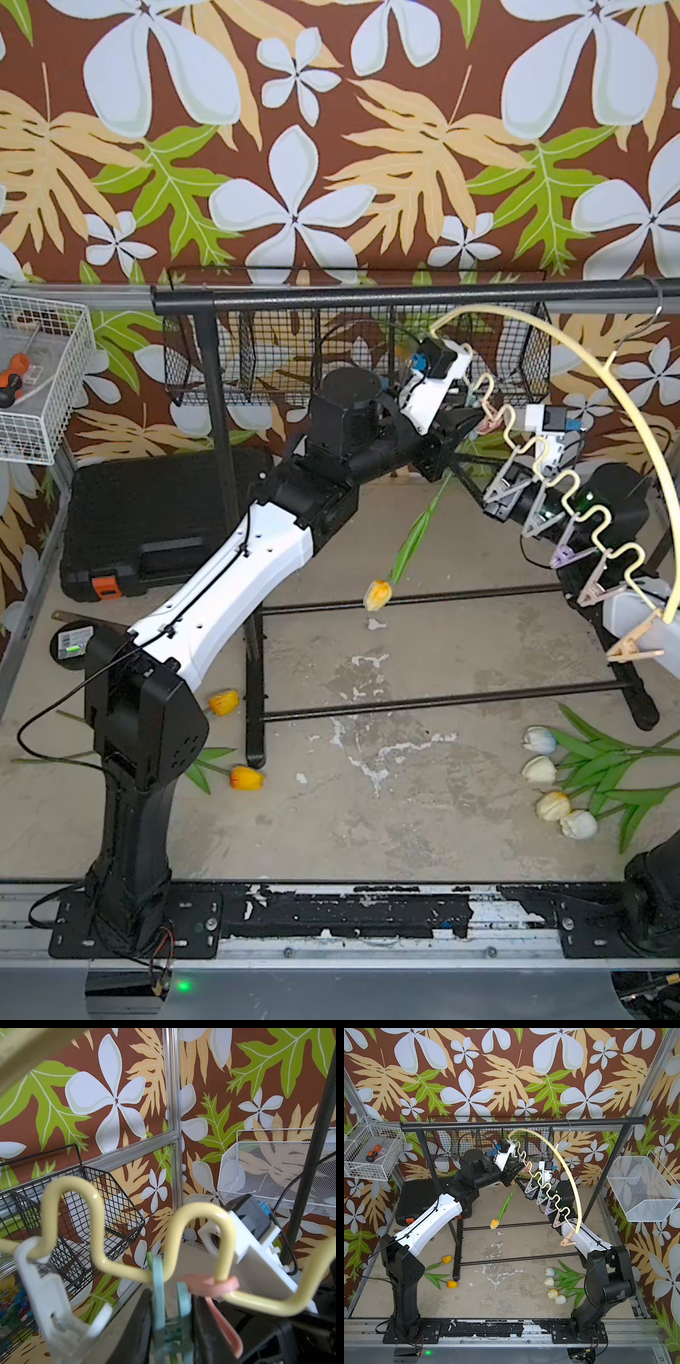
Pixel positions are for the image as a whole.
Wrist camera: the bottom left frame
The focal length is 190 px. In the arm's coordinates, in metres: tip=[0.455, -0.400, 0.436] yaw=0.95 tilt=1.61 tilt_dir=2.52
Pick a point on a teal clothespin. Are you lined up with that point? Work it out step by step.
Teal clothespin: pixel (158, 1289)
Where the gripper would land, going straight down: (174, 1299)
Error right in the image ~ -0.005 m
Error up in the image ~ -0.012 m (as if seen from straight overhead; perspective puts the point's pixel above the landing spot)
Image right, in the arm's axes = (cos(yaw), sin(yaw)) = (cos(0.95), sin(0.95)) = (0.582, 0.813)
Image up, in the arm's axes = (-sin(yaw), cos(yaw)) = (-0.813, 0.582)
Move = error right * image right + error up * image up = -0.005 * (0.582, 0.813) + (-0.012) * (-0.813, 0.582) = (0.007, -0.011) m
Target = tip + move = (0.455, -0.400) + (0.007, -0.011) = (0.462, -0.411) m
Distance to move = sqrt(0.007**2 + (-0.011)**2) = 0.013 m
Lined up (within 0.02 m)? 0.013 < 0.02, so yes
